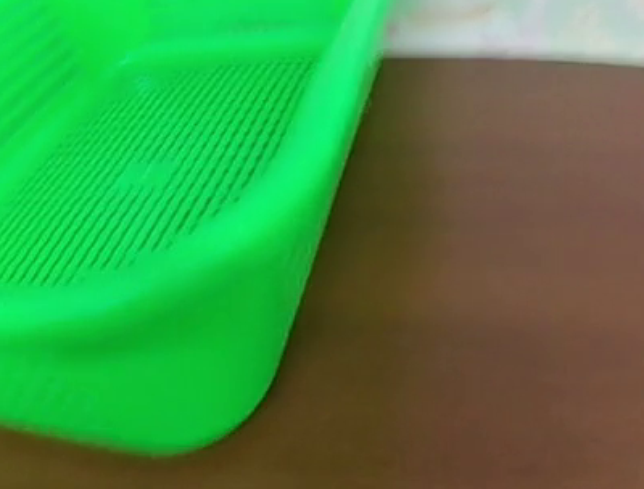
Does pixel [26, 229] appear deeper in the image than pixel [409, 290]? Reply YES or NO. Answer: YES
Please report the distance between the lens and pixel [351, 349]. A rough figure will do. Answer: 9 inches
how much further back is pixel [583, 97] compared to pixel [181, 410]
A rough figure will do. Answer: 7 inches
